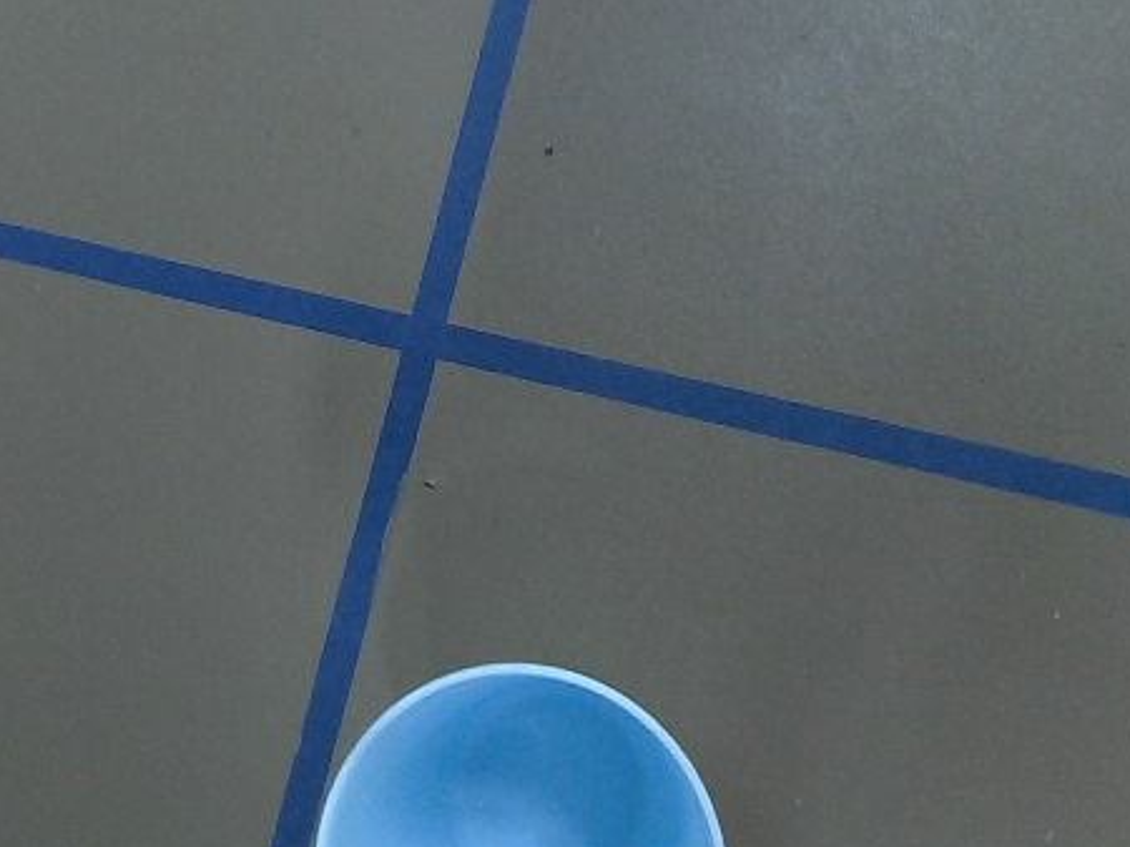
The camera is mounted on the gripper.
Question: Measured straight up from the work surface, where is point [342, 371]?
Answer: 0.0 inches.

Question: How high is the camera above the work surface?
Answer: 12.0 inches.

